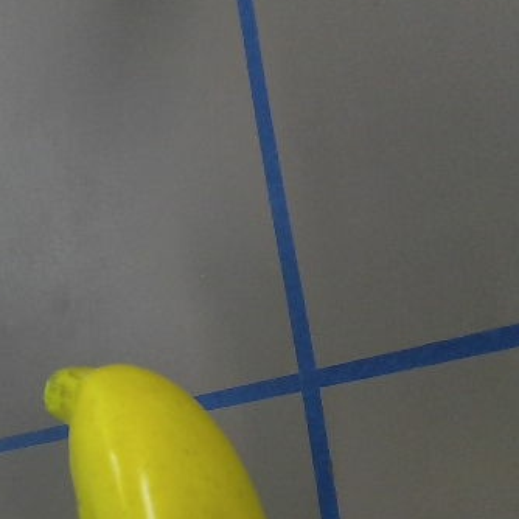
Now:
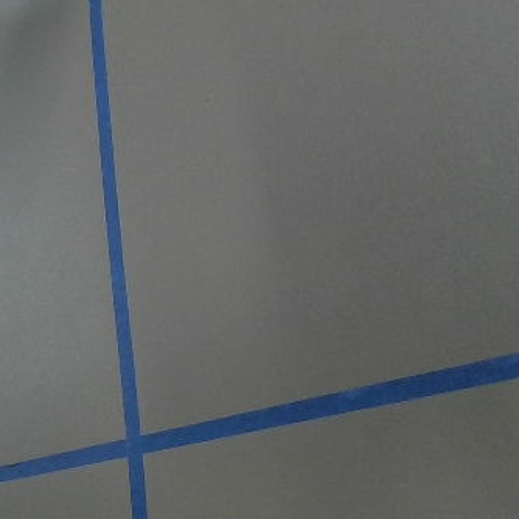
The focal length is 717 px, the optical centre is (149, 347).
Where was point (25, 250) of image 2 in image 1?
[168, 182]
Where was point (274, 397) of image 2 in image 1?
[476, 323]
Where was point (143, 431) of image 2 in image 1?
[319, 364]
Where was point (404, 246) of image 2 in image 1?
out of view
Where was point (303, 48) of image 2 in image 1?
out of view
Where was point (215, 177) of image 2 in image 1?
[392, 90]
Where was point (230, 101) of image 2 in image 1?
[407, 4]
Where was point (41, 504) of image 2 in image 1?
hidden
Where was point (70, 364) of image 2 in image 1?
[228, 298]
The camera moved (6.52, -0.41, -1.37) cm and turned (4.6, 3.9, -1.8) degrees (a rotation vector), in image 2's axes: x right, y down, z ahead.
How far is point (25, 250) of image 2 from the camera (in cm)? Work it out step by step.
Same point in image 1: (168, 182)
Lens distortion: small
With the camera's turn undone = (168, 182) rotated by (-4.6, -3.9, 1.8) degrees = (123, 242)
Disparity in x = 123 − 25 = 98 px
Pixels from centre = 123 − 149 = -26 px
Depth = (focal length × move right − pixels from centre × move ahead) / disparity = (717 × 6.52 − (-26) × (-1.37)) / 98 = (4674.84 − 35.62) / 98 = 4639.22 / 98 = 47.3 cm
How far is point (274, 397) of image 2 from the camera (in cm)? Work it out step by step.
Same point in image 1: (476, 323)
Lens distortion: small
With the camera's turn undone = (476, 323) rotated by (-4.6, -3.9, 1.8) degrees = (419, 390)
Disparity in x = 419 − 274 = 145 px
Pixels from centre = 419 − 149 = 270 px
Depth = (focal length × move right − pixels from centre × move ahead) / disparity = (717 × 6.52 − 270 × (-1.37)) / 145 = (4674.84 − (-369.9)) / 145 = 5044.74 / 145 = 34.8 cm
